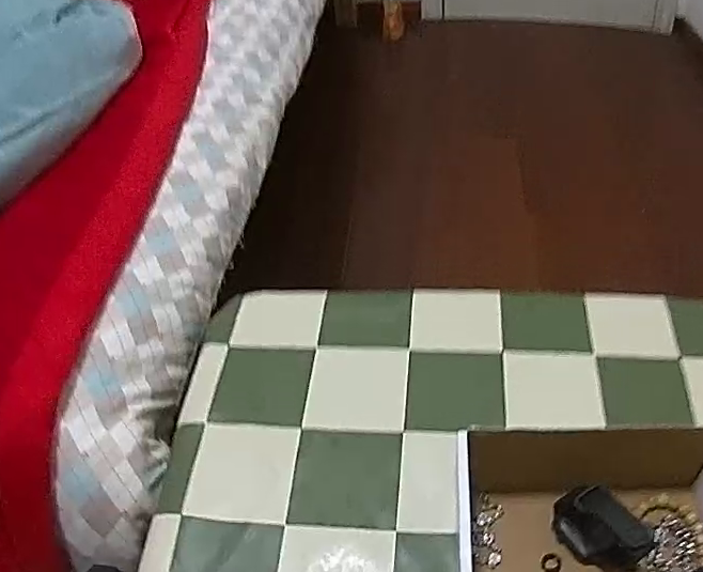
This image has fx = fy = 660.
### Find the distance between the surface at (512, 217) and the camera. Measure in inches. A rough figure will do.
Estimated at 54in.

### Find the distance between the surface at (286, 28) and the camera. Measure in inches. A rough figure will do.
Estimated at 43in.

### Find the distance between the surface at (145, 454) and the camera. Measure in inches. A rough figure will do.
Estimated at 19in.

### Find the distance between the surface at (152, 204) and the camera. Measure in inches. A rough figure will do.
Estimated at 27in.

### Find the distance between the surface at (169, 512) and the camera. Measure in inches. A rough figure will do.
Estimated at 17in.

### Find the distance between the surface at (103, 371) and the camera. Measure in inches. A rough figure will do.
Estimated at 20in.

